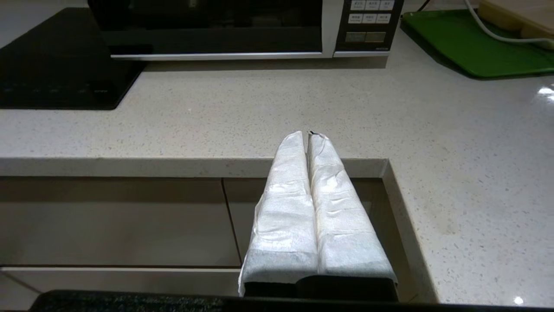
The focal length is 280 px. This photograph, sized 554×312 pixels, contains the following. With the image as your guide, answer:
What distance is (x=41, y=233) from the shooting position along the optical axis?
495 mm

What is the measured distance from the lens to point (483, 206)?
0.991ft

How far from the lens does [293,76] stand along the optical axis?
0.479 metres

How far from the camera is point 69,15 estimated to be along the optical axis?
66.3cm

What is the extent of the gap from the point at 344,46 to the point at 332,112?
0.126 m

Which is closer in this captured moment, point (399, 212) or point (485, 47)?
point (399, 212)

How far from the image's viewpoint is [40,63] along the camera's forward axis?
1.679ft

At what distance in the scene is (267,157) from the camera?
34.6cm

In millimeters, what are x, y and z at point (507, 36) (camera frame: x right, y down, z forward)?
(489, -257, 587)

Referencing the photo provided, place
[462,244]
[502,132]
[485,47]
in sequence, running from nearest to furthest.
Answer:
[462,244], [502,132], [485,47]

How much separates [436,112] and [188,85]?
38.9 cm

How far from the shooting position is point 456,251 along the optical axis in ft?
0.874

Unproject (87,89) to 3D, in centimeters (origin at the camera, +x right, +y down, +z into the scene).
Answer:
(-31.0, -10.8, 44.5)

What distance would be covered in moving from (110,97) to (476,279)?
516 millimetres

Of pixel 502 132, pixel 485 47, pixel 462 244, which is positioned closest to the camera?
pixel 462 244

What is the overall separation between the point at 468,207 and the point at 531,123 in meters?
0.205

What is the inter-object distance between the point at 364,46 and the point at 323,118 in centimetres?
15.7

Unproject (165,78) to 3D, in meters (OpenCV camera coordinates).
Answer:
(-0.192, -0.133, 0.472)

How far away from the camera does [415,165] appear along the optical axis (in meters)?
0.342

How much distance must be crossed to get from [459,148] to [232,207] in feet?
1.061

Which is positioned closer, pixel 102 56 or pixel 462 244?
pixel 462 244

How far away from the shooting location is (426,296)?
26.1cm
